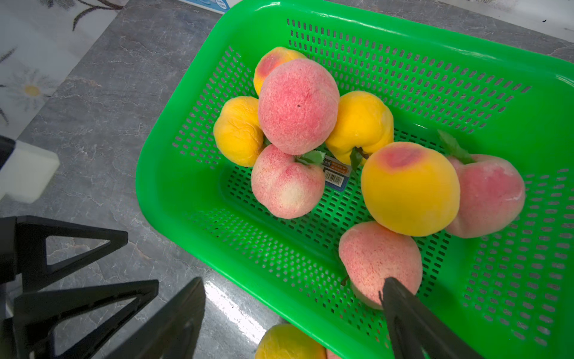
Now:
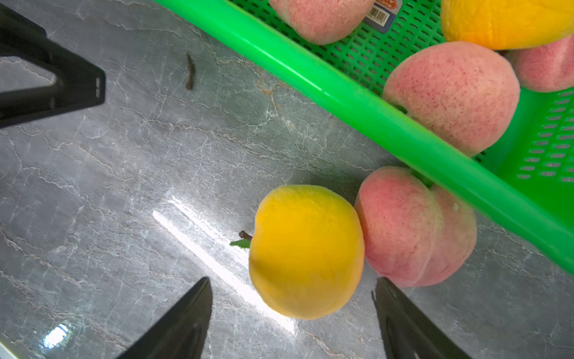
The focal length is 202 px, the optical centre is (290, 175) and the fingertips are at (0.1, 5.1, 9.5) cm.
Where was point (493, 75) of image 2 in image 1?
[390, 264]
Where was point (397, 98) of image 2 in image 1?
[343, 264]
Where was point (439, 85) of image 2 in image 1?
[358, 269]
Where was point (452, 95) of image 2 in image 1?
[366, 278]
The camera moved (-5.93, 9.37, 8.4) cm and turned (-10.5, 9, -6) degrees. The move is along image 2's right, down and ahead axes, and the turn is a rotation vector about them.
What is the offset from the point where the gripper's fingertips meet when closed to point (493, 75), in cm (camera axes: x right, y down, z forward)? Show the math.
Match in image 1: (390, 264)
Lens distortion: small
Without the rotation = (390, 264) rotated by (10.5, -9, 6) degrees = (342, 226)
Parallax in x = 342 − 493 = -151 px
Pixels from centre = 342 − 290 = 52 px
Depth = (focal length × move right − pixels from centre × move ahead) ÷ parallax = (202 × (-5.93) − 52 × 8.4) ÷ (-151) = (-1197.86 − 436.8) ÷ (-151) = -1634.66 ÷ (-151) = 10.8 cm
Right of the camera ≈ 10.9 cm
Down from the camera ≈ -5.0 cm
From the fingertips = (right, down, depth) − fingertips = (10.9, -5.0, 10.8) − (0.1, 5.1, 9.5) = (10.8, -10.1, 1.3) cm
Between the fingers? no
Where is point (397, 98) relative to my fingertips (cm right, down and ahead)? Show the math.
Match in image 1: (343, 264)
Lens distortion: small, but non-square pixels can throw off triangulation
Depth by eye ≈ 13.4 cm
Right of the camera ≈ 7.1 cm
Down from the camera ≈ -4.7 cm
From the fingertips = (right, down, depth) − fingertips = (7.1, -4.7, 13.4) − (0.1, 5.1, 9.5) = (7.0, -9.8, 3.9) cm
Between the fingers? no
